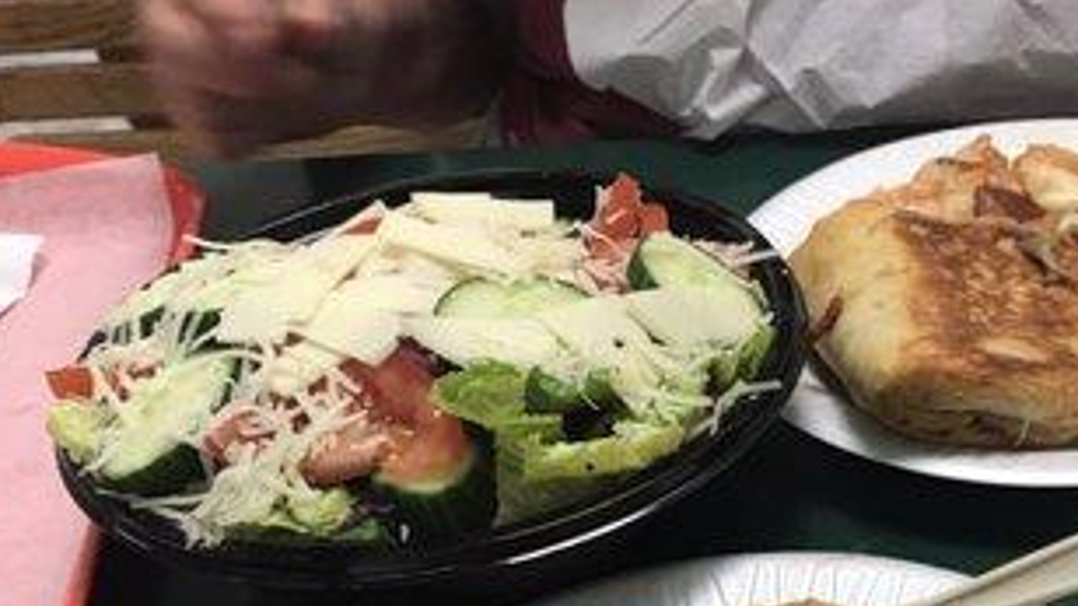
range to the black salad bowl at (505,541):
62 cm
